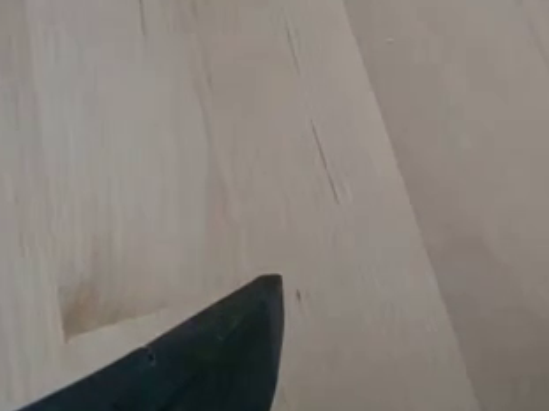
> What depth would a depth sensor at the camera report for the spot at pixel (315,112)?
15.8 cm.
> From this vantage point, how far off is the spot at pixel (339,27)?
16.4 cm.
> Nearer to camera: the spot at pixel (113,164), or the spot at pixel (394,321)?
The spot at pixel (394,321).
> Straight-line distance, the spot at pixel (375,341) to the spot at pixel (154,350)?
6.9 cm.
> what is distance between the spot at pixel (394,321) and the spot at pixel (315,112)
6.0 cm.
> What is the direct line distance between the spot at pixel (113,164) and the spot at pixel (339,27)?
7.4 cm.
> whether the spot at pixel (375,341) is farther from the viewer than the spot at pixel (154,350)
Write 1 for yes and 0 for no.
1
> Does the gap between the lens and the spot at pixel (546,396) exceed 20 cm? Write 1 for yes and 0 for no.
0
